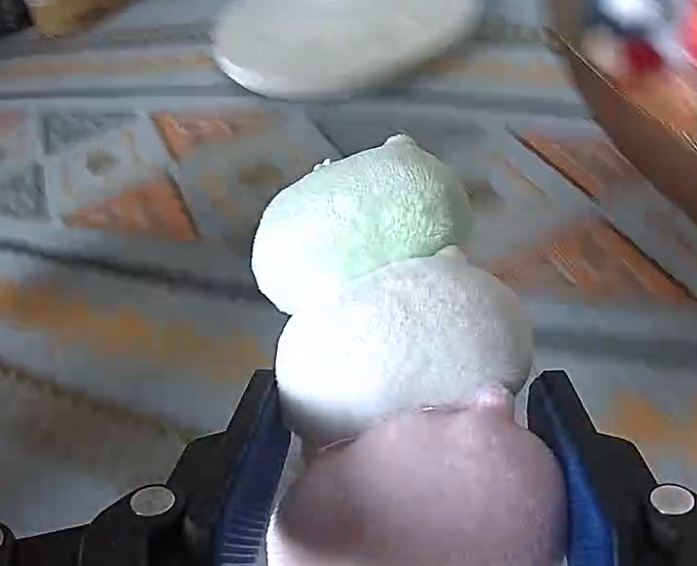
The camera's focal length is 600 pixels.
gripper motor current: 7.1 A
Q: does the plush skewer toy near [397, 378] sit closer to the lens than point [628, 21] does
A: Yes
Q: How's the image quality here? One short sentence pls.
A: The background is blurry and the left side of the plush is overexposed.
Q: What's the camera depth reading for point [381, 106]? Report lengths in cm.
A: 28.3
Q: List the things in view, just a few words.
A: Plush toy, gripper jaws, patterned cloth, pale rounded object
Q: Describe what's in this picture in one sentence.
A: A gripper with black and blue jaws is around a soft plush item made of green, white and pink rounded lumps, above a patterned cloth.
Q: Point [645, 81] — depth? Report lengths in cm.
A: 18.4
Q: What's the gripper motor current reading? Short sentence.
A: The gripper motor current reads 7.1 A.
